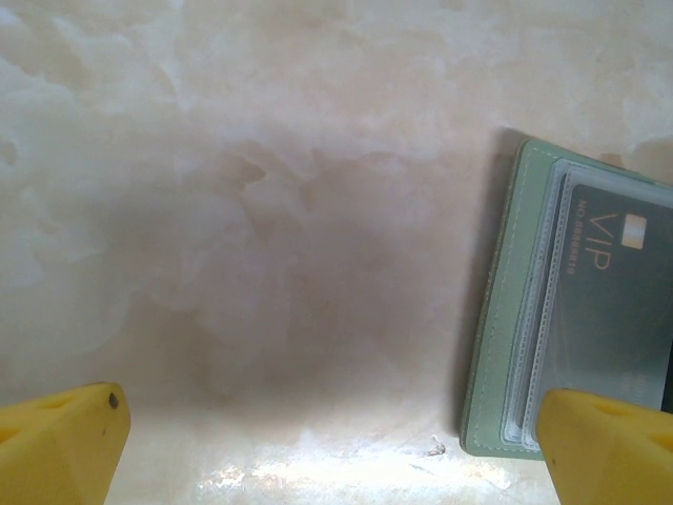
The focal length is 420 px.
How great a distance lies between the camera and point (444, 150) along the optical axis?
139 mm

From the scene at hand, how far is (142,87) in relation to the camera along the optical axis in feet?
0.40

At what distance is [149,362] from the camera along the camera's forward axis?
0.12 m

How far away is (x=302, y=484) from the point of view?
128 mm

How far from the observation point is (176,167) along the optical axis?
0.12m

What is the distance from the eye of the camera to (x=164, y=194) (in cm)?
12.3

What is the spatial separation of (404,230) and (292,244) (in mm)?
37

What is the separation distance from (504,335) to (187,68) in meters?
0.13

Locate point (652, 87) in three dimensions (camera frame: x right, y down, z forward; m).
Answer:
(0.123, -0.064, 0.155)

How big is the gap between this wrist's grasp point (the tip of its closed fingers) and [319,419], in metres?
0.04

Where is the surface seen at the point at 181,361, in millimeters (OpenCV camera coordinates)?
(-44, 31, 122)

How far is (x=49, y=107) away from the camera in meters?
0.12

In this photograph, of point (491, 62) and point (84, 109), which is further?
point (491, 62)

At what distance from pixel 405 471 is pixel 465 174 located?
0.10m

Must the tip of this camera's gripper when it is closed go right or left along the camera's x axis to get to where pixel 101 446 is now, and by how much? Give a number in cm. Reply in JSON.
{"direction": "left", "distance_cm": 4.8}

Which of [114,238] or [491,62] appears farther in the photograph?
[491,62]

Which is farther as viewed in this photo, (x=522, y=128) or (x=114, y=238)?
(x=522, y=128)

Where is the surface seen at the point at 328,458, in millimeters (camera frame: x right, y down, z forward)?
(0, 64, 130)

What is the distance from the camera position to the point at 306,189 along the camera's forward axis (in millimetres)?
130

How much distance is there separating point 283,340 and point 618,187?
124 millimetres

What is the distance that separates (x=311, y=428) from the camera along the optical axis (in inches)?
5.09

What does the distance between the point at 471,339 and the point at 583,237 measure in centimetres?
5.0

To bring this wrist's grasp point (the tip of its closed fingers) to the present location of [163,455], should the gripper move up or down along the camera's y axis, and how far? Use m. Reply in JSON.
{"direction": "down", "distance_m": 0.024}

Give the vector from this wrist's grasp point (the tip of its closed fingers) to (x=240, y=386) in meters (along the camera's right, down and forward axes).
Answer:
(-0.028, 0.005, 0.032)

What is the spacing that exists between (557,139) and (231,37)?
0.12m
